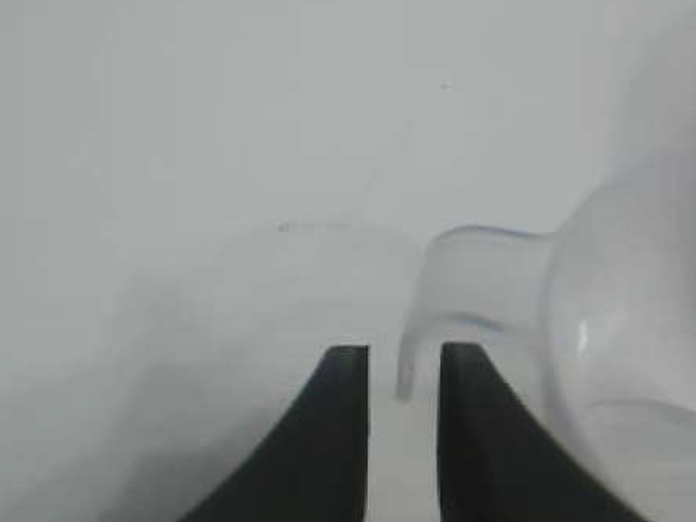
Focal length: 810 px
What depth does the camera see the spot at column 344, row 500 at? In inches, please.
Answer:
3.5in
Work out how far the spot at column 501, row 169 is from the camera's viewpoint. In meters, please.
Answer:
0.230m
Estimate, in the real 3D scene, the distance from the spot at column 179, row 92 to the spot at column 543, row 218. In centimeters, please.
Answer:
11.8cm
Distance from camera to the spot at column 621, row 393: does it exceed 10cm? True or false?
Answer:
True
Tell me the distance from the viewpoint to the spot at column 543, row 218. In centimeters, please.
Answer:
21.9cm
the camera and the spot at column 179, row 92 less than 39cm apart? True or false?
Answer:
True
